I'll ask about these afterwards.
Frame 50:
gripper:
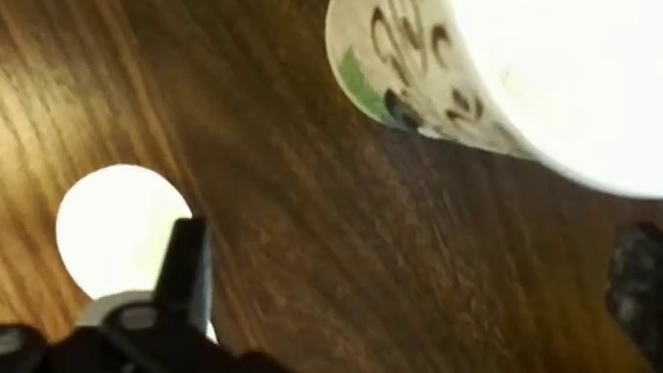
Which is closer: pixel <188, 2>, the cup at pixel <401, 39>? the cup at pixel <401, 39>
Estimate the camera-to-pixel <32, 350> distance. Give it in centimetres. approximately 10.3cm
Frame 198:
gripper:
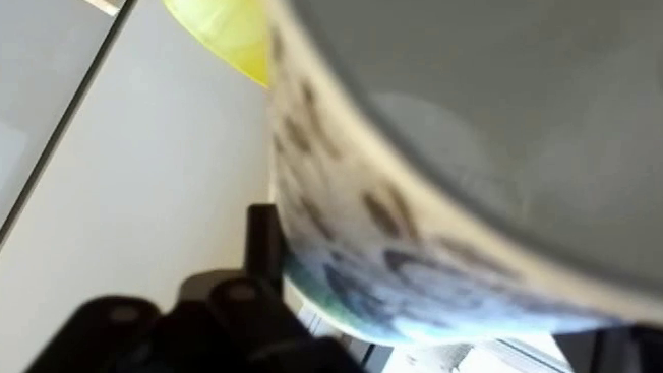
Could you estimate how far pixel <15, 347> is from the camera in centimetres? approximately 173.7cm
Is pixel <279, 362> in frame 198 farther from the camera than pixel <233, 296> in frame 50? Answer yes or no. no
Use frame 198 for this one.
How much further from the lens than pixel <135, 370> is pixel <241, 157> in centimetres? approximately 179.8cm
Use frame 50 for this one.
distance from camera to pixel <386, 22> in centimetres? approximately 16.1cm
